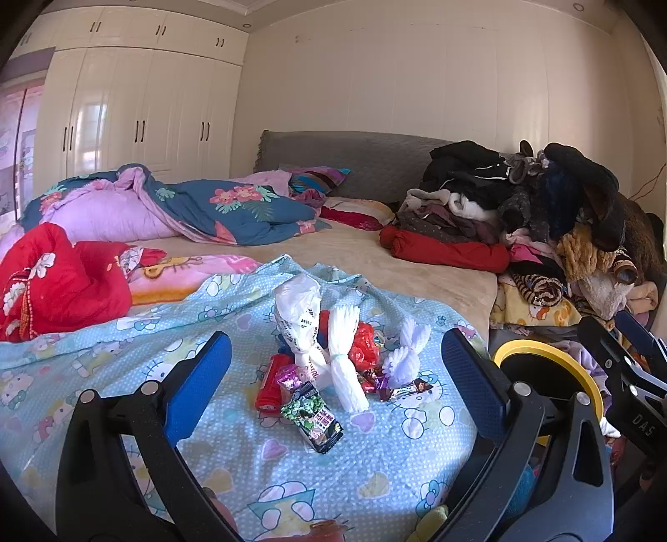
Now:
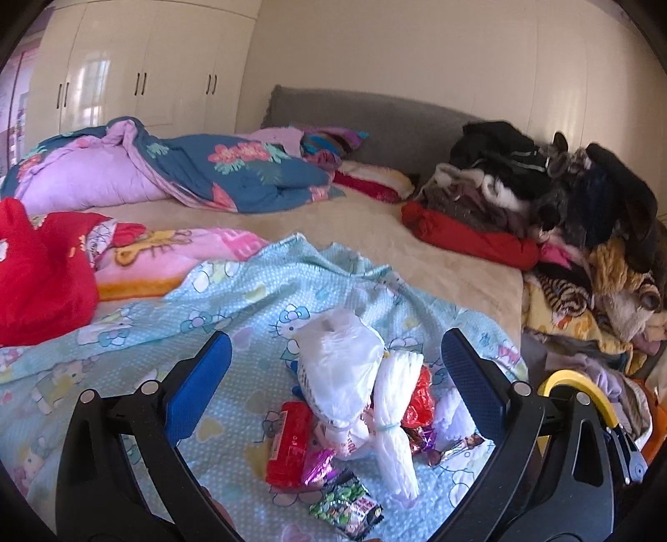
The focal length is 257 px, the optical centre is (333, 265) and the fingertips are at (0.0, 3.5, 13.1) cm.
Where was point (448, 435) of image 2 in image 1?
[397, 378]
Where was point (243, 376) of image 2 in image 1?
[244, 345]
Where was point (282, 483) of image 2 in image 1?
[267, 406]
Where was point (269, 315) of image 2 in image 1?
[263, 307]
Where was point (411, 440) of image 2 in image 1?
[366, 381]
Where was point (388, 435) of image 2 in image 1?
[337, 361]
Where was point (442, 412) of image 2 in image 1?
[389, 359]
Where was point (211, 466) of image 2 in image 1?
[217, 397]
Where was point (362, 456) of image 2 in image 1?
[325, 386]
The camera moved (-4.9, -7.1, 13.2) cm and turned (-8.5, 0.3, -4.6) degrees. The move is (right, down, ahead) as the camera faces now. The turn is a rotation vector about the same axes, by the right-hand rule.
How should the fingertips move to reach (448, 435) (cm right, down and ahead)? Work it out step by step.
Same point in image 1: (397, 378)
Lens distortion: too large to triangulate
Depth by eye ≈ 21.4 cm
Right of the camera ≈ 12.6 cm
Down from the camera ≈ 18.6 cm
Offset = (right, down, depth) - fingertips = (12.6, 18.6, 21.4) - (0.0, 3.5, 13.1) = (12.6, 15.1, 8.3) cm
Is that point where the fingertips would close? no
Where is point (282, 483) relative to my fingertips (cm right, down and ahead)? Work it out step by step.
Same point in image 1: (267, 406)
Lens distortion: too large to triangulate
Depth by eye ≈ 16.0 cm
Right of the camera ≈ -4.5 cm
Down from the camera ≈ 19.0 cm
Offset = (right, down, depth) - fingertips = (-4.5, 19.0, 16.0) - (0.0, 3.5, 13.1) = (-4.5, 15.5, 2.9) cm
Is that point where the fingertips would close? no
